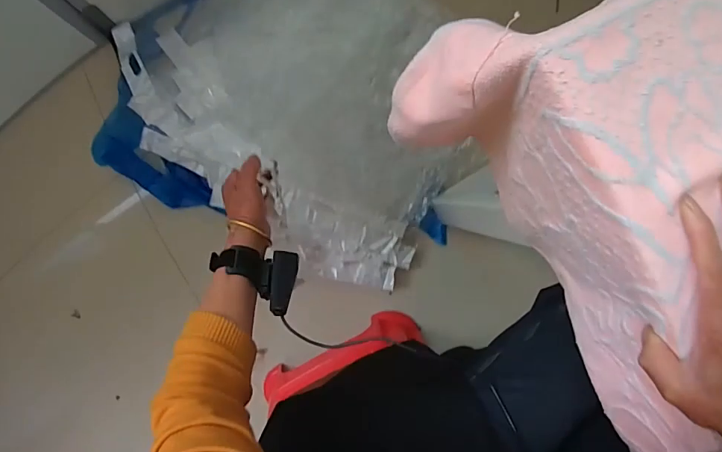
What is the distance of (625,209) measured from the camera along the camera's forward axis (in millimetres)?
219

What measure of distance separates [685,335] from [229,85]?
33.10 inches

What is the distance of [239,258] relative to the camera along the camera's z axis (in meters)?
0.485

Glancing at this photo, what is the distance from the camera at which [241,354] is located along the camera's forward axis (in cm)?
42.1

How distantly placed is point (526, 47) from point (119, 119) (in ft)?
2.896

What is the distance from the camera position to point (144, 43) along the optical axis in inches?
33.31

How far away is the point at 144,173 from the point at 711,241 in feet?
3.093

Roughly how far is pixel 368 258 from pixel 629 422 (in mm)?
582

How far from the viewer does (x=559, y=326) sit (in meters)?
0.517

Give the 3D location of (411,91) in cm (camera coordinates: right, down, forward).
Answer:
(3.6, -9.8, 32.3)

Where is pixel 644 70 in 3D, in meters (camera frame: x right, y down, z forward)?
(0.163, -0.090, 0.217)

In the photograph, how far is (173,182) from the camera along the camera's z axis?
0.889m

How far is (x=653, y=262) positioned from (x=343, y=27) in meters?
0.737

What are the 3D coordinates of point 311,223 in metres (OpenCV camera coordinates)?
(-0.091, -0.003, 0.838)

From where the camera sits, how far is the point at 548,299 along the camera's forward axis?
0.554 meters

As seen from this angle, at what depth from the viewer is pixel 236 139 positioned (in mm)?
572

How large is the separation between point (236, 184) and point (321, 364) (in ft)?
1.376

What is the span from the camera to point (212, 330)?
0.408 metres
